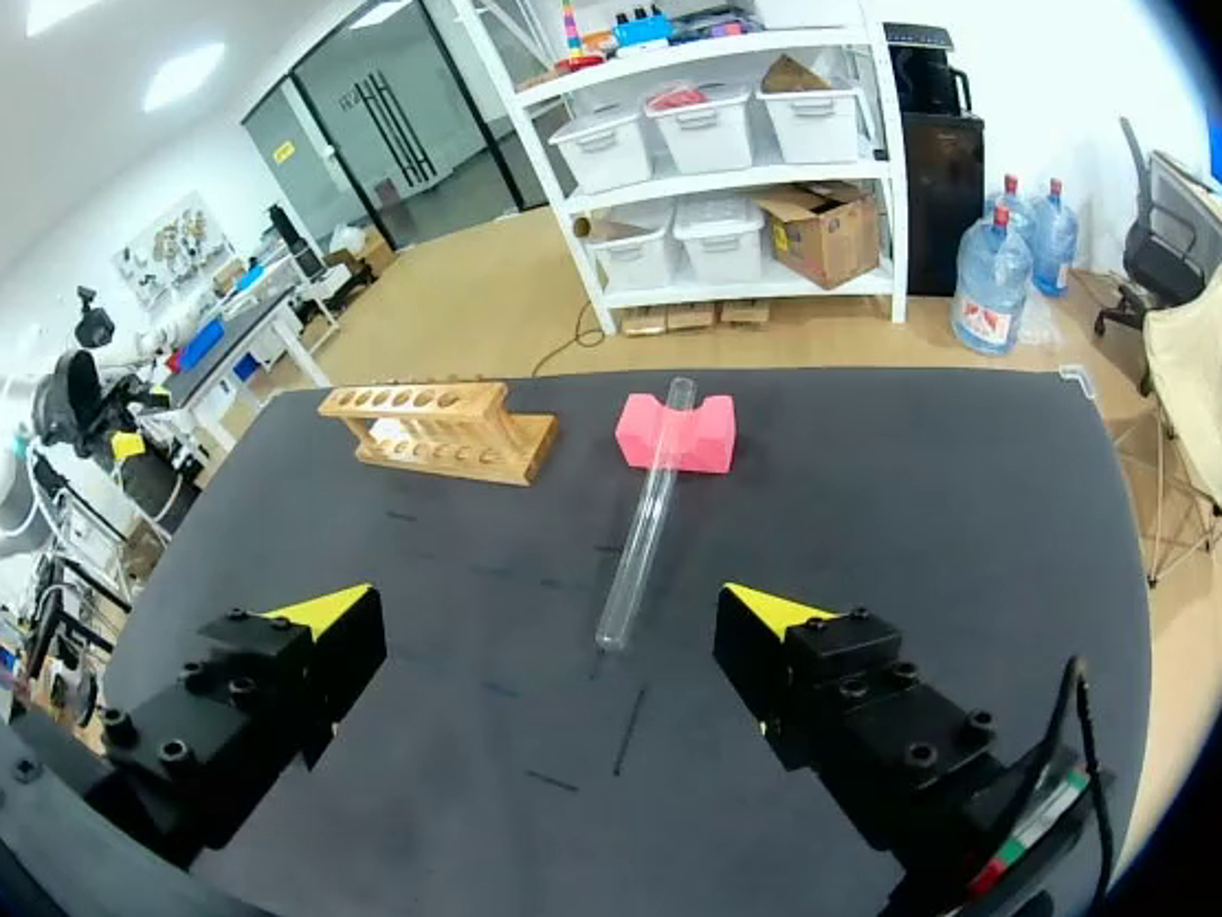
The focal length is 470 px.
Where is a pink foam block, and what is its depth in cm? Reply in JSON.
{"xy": [708, 434], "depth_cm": 30.3}
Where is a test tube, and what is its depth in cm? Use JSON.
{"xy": [629, 581], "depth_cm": 27.5}
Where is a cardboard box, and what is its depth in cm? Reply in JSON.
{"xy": [825, 236], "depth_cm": 116.9}
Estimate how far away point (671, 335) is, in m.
1.698
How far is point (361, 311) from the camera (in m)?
3.376
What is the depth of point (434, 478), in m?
0.438
